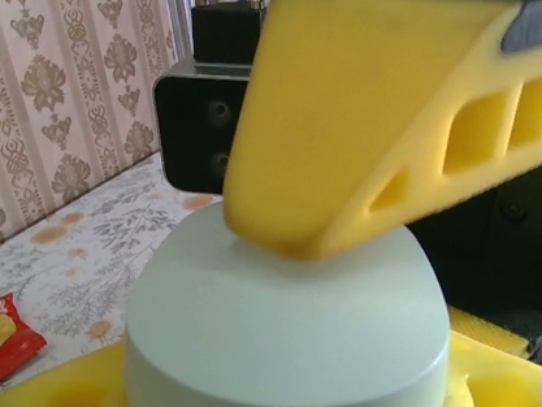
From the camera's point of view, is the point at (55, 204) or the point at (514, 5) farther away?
Probably the point at (55, 204).
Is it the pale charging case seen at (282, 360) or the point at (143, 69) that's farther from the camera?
I think the point at (143, 69).
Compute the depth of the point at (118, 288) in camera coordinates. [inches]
Depth: 20.0 inches.
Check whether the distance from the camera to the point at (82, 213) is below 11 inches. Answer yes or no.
no
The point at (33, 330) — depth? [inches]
I'd say 17.4 inches.
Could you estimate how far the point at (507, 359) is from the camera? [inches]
Roughly 2.8 inches.
